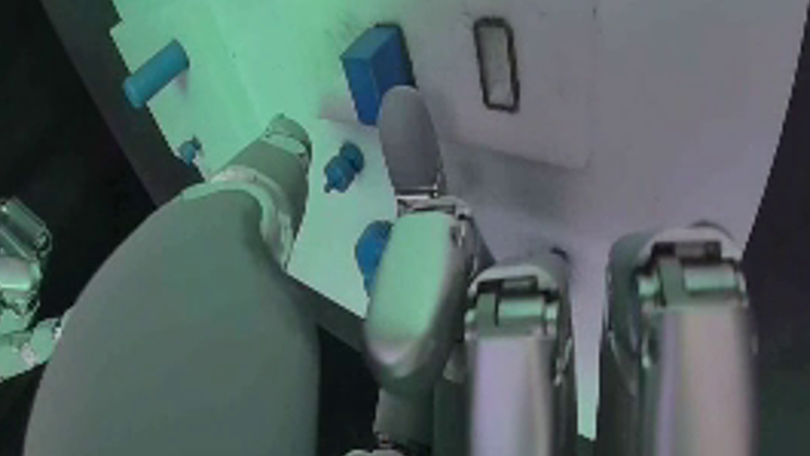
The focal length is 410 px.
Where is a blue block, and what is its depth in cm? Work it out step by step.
Location: (374, 62)
Edge pixels: (350, 81), (409, 65)
Size in pixels = √((409 − 350)² + (81 − 65)²) = 61 px
Physical size ≈ 1.9 cm
Depth = focal length × physical size ÷ size in pixels = 410 × 1.9 ÷ 61 = 12.8 cm
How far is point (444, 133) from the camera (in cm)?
13.9
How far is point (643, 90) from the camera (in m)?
0.091
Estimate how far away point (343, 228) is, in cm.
24.8
